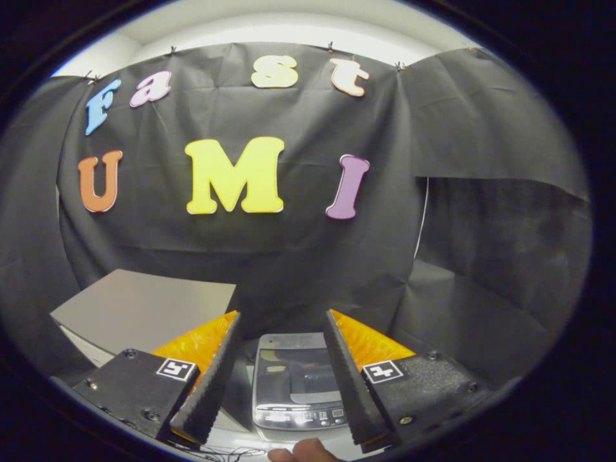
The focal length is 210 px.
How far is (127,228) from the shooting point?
0.61m

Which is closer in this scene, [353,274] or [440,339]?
[440,339]

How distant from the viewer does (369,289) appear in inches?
36.66

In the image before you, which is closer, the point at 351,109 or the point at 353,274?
the point at 351,109

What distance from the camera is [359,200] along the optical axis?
84.4 centimetres

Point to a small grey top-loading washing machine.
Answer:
(296, 385)

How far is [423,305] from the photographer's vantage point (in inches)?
28.96

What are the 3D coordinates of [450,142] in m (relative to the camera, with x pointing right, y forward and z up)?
(0.541, 0.553, 0.374)

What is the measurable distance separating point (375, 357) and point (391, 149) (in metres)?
0.90

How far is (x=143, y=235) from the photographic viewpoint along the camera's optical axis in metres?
0.64

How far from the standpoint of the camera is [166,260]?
69.8 centimetres

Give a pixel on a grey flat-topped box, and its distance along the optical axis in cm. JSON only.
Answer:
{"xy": [146, 311], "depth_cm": 27.8}

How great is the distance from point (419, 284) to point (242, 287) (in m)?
0.77

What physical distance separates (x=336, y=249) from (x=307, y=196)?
29.7cm

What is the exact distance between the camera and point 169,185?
2.028 ft

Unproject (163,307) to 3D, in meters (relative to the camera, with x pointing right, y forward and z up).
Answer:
(-0.284, 0.310, -0.175)

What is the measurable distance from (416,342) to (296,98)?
1.28 meters

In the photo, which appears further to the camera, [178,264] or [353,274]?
[353,274]

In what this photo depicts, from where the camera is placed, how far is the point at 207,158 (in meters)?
0.62
